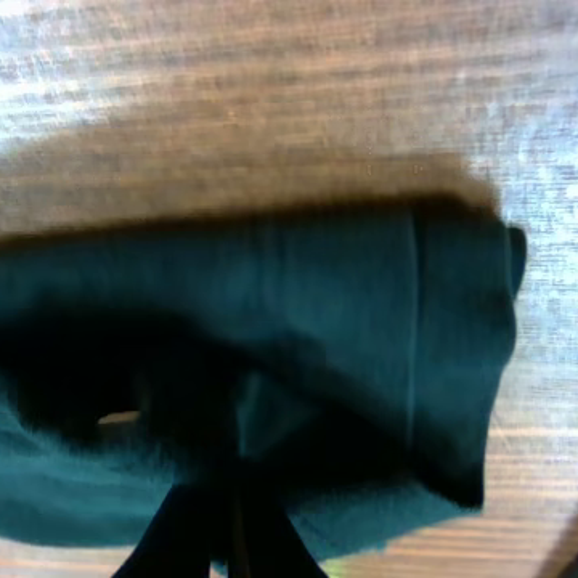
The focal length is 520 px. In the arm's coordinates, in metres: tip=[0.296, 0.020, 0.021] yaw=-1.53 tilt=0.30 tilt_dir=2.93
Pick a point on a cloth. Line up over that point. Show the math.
Cloth: pixel (296, 336)
Spot straight below the gripper: (225, 396)
Error right in the image ≈ 0.014 m
Error up in the image ≈ 0.013 m
Image right, in the arm's axes = (cos(yaw), sin(yaw)) = (cos(-1.53), sin(-1.53)) = (0.041, -0.999)
Image up, in the arm's axes = (-sin(yaw), cos(yaw)) = (0.999, 0.041)
Move = error right × image right + error up × image up = 0.014 × (0.041, -0.999) + 0.013 × (0.999, 0.041) = (0.014, -0.013) m
New position = tip + move = (0.296, 0.020) + (0.014, -0.013) = (0.310, 0.007) m
Length of the move = √(0.014² + (-0.013)²) = 0.019 m
Already lined up (within 0.02 m)? 0.019 < 0.02, so yes
